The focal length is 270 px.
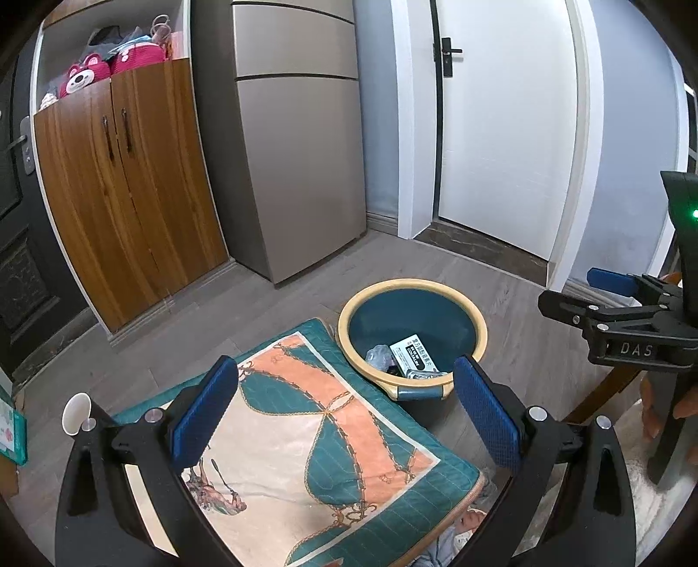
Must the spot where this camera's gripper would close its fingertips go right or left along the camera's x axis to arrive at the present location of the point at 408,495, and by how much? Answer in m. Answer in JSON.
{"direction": "right", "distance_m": 0.076}

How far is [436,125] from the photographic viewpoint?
113.6 cm

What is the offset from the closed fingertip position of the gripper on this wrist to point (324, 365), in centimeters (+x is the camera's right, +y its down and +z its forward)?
(-3.4, 9.4, 29.2)

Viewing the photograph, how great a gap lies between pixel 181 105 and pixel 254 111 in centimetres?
30.0

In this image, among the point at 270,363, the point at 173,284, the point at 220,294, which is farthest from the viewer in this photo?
the point at 220,294

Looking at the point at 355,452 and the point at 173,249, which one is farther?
the point at 173,249

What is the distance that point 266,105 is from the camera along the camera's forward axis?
0.66 m

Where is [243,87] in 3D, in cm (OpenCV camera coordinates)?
(-29.7, -57.5, 58.0)

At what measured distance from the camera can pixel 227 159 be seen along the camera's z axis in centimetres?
77.2

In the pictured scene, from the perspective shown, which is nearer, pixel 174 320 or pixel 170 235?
pixel 170 235

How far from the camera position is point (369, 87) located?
37.45 inches

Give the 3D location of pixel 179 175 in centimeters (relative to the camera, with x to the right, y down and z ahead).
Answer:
(-57.9, -38.6, 74.5)

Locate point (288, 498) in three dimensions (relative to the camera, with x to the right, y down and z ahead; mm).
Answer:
(-72, 265, 252)

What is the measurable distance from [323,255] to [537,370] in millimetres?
912

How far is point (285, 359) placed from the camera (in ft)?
1.45

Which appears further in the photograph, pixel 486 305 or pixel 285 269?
pixel 285 269

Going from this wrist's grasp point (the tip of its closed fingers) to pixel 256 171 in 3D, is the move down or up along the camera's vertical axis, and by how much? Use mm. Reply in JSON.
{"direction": "up", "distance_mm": 389}

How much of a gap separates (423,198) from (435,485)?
125.3cm

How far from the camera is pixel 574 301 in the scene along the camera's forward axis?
12.4cm

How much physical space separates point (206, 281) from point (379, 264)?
722 millimetres

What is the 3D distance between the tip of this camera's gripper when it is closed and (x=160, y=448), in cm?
9.5

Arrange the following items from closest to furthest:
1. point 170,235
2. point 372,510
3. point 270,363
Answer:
point 372,510 → point 270,363 → point 170,235

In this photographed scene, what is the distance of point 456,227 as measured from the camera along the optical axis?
1381 millimetres

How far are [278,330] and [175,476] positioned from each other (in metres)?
0.81

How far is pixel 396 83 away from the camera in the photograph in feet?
2.90

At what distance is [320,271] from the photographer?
1086 mm

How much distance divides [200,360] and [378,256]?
0.82 m
